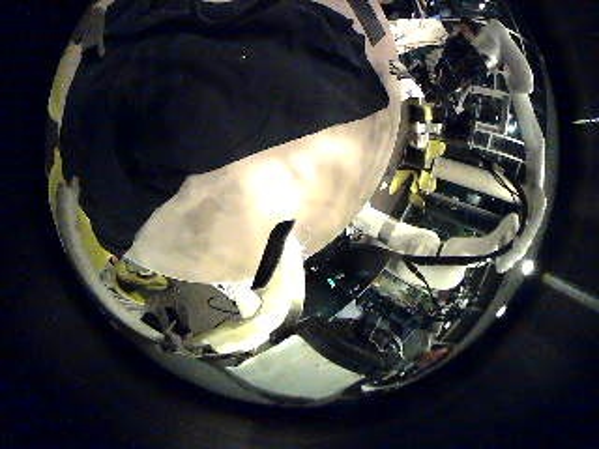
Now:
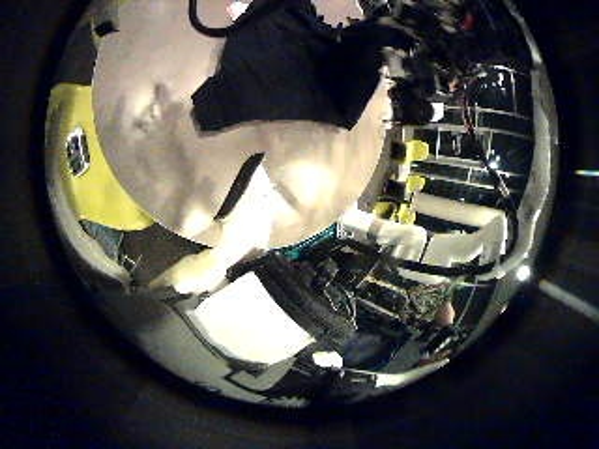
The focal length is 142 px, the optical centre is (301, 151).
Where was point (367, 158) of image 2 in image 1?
[378, 155]
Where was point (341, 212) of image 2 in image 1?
[347, 222]
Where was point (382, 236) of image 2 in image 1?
[393, 241]
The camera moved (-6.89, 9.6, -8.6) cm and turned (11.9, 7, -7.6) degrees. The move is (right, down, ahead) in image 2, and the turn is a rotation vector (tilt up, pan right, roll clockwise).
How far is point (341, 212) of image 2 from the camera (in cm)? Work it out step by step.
Match in image 1: (347, 222)
Lens distortion: too large to triangulate
Estimated depth ≈ 40.8 cm
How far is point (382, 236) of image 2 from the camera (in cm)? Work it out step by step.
Match in image 1: (393, 241)
Lens distortion: too large to triangulate
Estimated depth ≈ 39.0 cm
